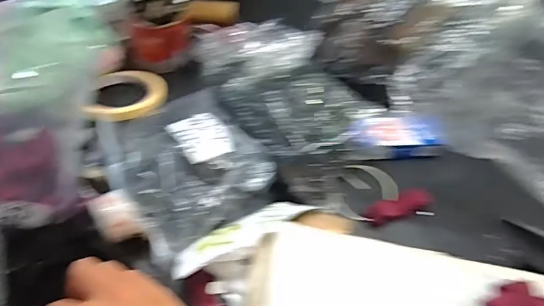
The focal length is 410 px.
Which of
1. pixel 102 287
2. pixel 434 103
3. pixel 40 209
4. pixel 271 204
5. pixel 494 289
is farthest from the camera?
pixel 434 103

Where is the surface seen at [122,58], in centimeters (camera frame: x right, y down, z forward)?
(-17.5, -10.9, 46.2)

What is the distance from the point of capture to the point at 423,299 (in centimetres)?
33.0

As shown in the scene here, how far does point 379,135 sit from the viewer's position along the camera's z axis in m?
0.459

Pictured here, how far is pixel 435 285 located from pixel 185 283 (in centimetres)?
20.4

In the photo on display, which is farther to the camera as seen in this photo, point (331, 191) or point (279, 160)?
point (331, 191)

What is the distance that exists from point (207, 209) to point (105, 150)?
0.115 m

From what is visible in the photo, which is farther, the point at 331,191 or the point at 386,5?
the point at 386,5

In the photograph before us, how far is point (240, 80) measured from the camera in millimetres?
447

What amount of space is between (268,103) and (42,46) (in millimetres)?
233

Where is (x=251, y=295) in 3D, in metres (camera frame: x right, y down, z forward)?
(-0.018, 0.114, 0.321)

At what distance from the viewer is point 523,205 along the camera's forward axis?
454 millimetres

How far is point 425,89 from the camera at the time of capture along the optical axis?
47.1 centimetres

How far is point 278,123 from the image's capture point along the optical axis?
0.394m

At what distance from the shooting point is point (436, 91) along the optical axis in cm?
47.3

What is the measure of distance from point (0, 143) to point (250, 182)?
228mm

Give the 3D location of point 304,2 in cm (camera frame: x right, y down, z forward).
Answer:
(3.6, -18.8, 54.3)

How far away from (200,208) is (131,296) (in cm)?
11.9

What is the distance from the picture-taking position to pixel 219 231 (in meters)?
0.368

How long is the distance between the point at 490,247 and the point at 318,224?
0.565ft

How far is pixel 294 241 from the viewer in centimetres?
34.5

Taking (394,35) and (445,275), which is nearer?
(445,275)

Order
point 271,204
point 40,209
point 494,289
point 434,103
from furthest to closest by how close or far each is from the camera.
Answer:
1. point 434,103
2. point 271,204
3. point 494,289
4. point 40,209
